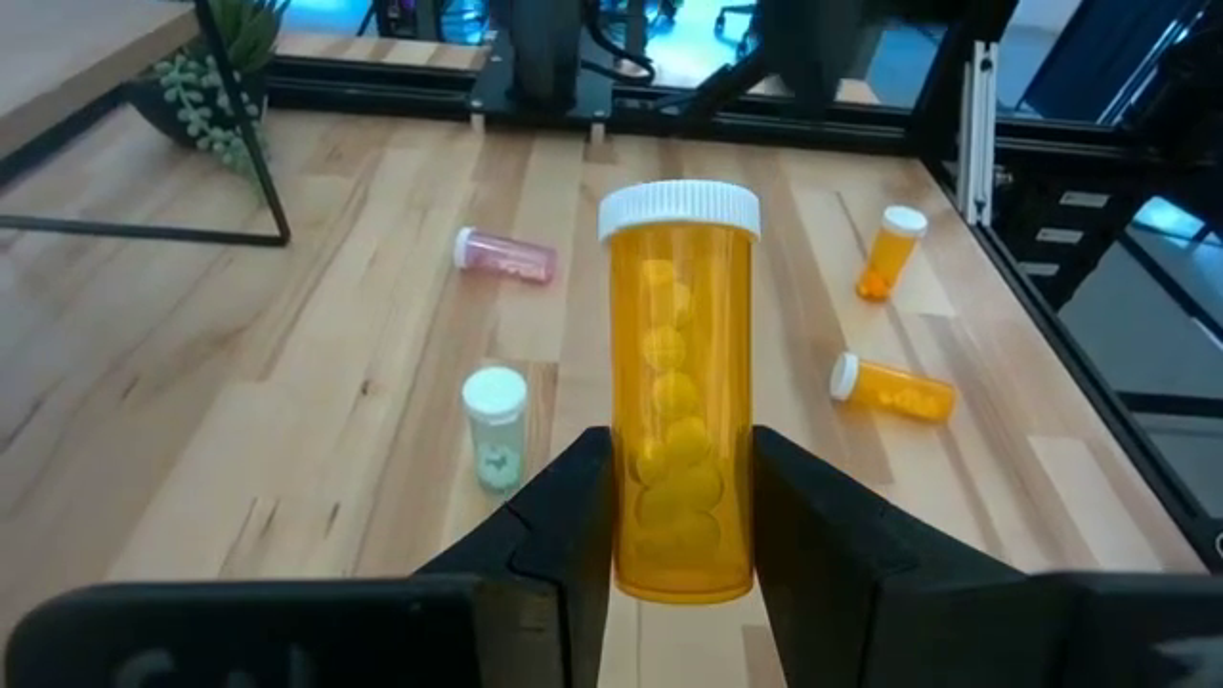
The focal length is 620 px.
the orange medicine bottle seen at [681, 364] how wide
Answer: 2.2 centimeters
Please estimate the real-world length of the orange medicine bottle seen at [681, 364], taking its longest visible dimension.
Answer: 6.2 centimeters
